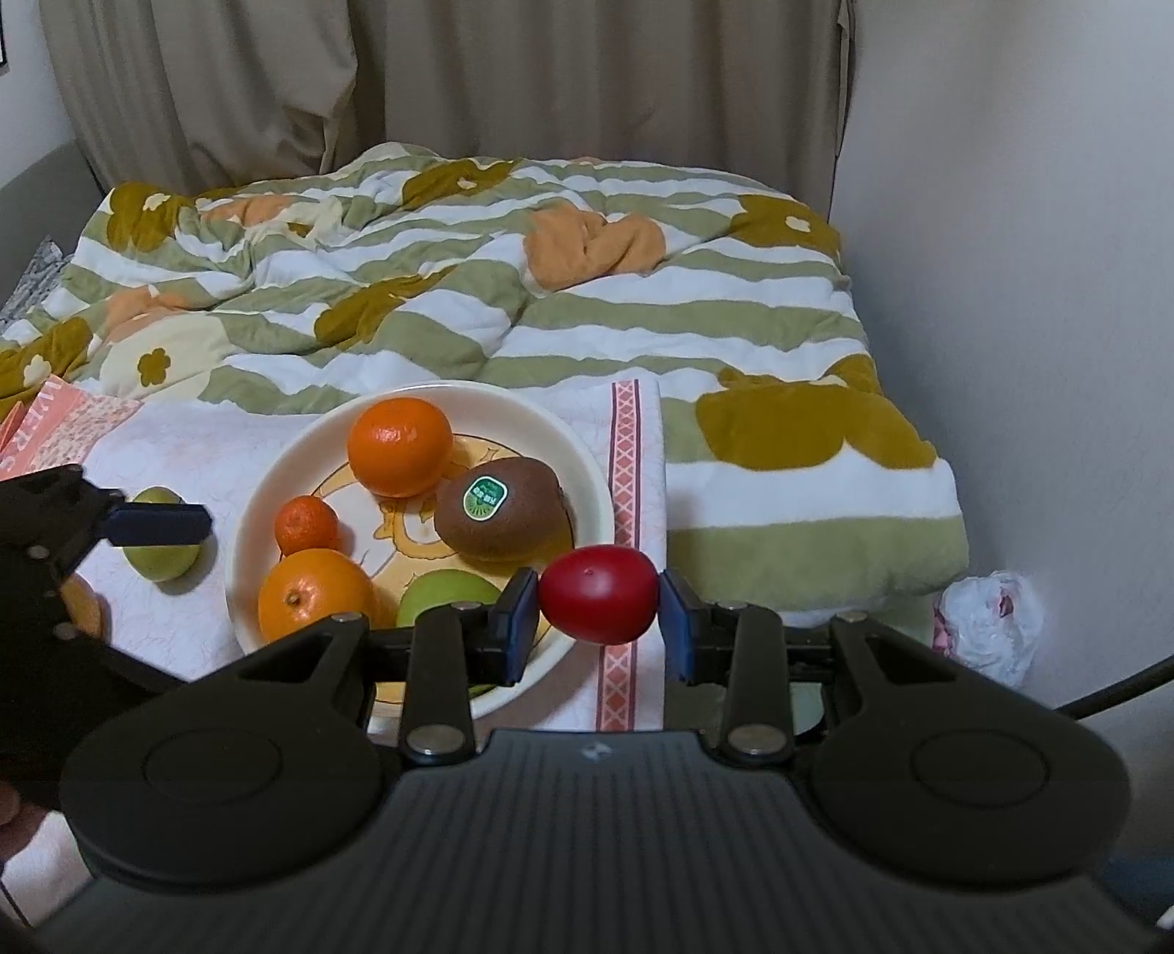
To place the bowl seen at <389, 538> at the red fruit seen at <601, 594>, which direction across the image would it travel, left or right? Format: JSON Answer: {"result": "right"}
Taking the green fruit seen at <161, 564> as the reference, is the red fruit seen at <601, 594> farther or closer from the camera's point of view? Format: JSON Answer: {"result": "closer"}
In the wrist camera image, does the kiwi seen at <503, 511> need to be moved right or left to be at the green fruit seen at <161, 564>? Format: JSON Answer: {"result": "left"}
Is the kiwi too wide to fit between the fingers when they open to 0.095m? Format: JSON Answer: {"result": false}
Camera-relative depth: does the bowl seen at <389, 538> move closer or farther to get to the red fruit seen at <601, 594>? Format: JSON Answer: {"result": "closer"}
